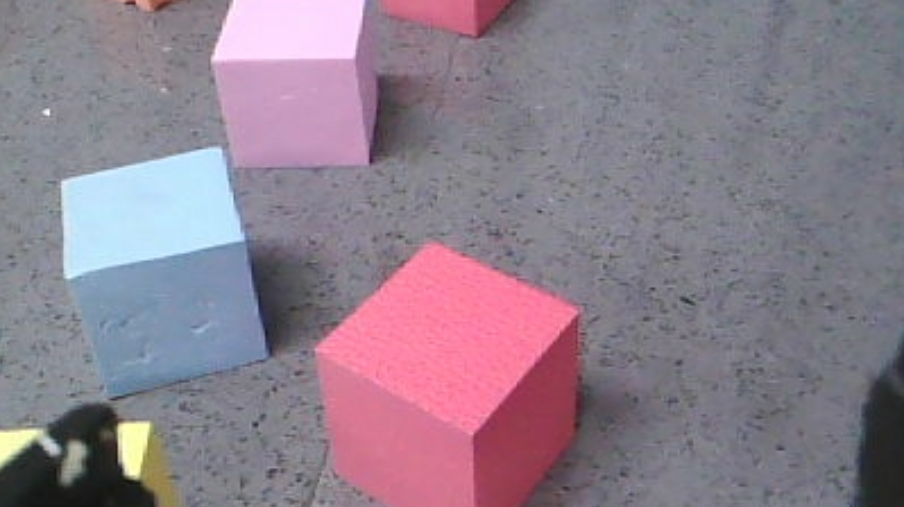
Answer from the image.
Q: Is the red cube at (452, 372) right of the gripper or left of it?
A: left
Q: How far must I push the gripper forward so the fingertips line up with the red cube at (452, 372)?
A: about 194 millimetres
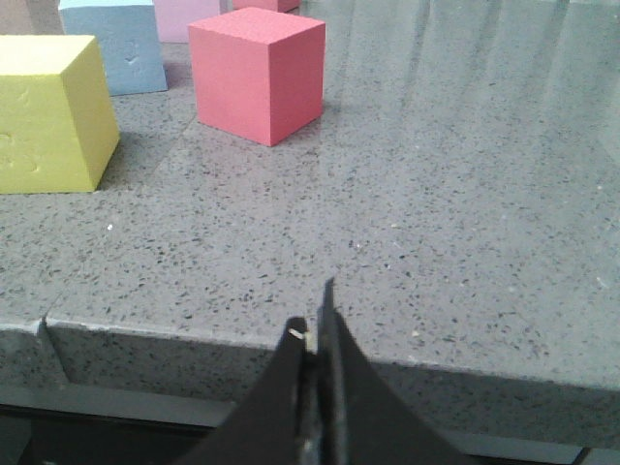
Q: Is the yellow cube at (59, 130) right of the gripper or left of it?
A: left
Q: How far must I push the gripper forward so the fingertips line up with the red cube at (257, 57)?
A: about 181 millimetres
